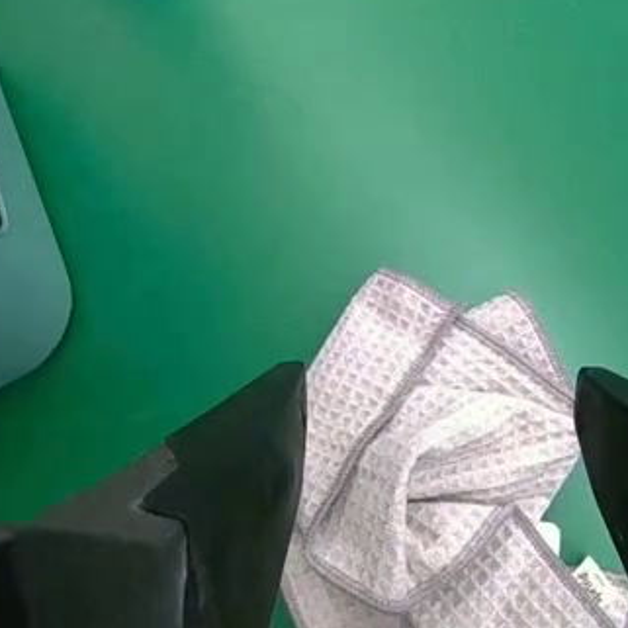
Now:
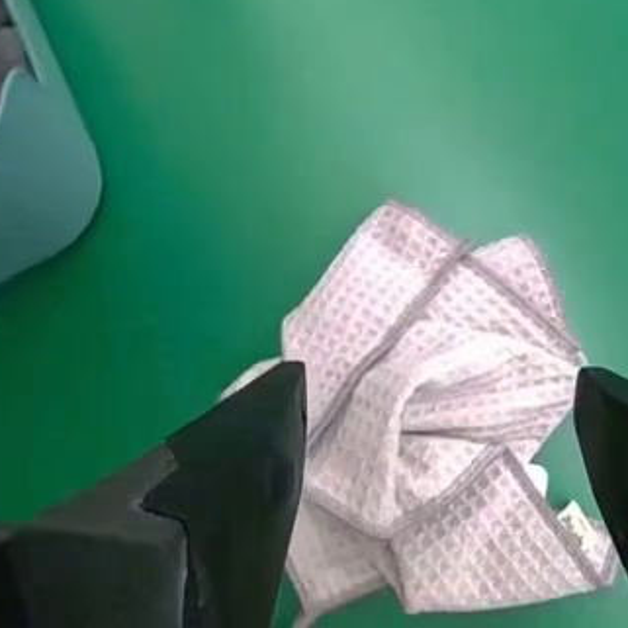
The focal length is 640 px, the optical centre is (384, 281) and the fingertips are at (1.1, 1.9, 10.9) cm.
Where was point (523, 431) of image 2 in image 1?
[531, 489]
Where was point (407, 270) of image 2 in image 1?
[403, 337]
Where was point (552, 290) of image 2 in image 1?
[547, 345]
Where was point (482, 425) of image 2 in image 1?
[488, 487]
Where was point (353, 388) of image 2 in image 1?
[357, 460]
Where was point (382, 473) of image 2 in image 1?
[392, 545]
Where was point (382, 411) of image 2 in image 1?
[388, 482]
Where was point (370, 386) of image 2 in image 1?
[374, 457]
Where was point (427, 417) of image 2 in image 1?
[433, 483]
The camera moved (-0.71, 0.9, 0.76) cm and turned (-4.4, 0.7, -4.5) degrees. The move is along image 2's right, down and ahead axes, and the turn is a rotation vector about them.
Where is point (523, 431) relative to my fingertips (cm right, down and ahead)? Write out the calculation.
In image 1: (531, 489)
Lens distortion: small
Corrected for the turn = (531, 489) rotated by (4.4, -0.7, 4.5) degrees = (505, 446)
Disparity in x = 505 - 523 = -18 px
Pixels from centre = 505 - 384 = 121 px
Depth = (focal length * move right - pixels from centre * move ahead) / disparity = (640 * (-0.71) - 121 * 0.76) / (-18) = (-454.4 - 91.96) / (-18) = -546.36 / (-18) = 30.4 cm
Right of the camera = (x - centre x) * depth / focal length = (523 - 384) * 30.4 / 640 = 6.6 cm
Down from the camera = (y - centre y) * depth / focal length = (431 - 281) * 30.4 / 640 = 7.1 cm
From the fingertips = (right, down, depth) - fingertips = (6.6, 7.1, 30.4) - (1.1, 1.9, 10.9) = (5.5, 5.2, 19.5) cm
If I closed now, would that point be between the fingertips? no
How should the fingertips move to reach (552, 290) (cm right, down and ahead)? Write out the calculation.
In image 1: (547, 345)
Lens distortion: small
Corrected for the turn = (547, 345) rotated by (4.4, -0.7, 4.5) degrees = (534, 308)
Disparity in x = 534 - 552 = -18 px
Pixels from centre = 534 - 384 = 150 px
Depth = (focal length * move right - pixels from centre * move ahead) / disparity = (640 * (-0.71) - 150 * 0.76) / (-18) = (-454.4 - 114) / (-18) = -568.4 / (-18) = 31.6 cm
Right of the camera = (x - centre x) * depth / focal length = (552 - 384) * 31.6 / 640 = 8.3 cm
Down from the camera = (y - centre y) * depth / focal length = (290 - 281) * 31.6 / 640 = 0.4 cm
From the fingertips = (right, down, depth) - fingertips = (8.3, 0.4, 31.6) - (1.1, 1.9, 10.9) = (7.2, -1.5, 20.7) cm
If I closed now, would that point be between the fingertips? no
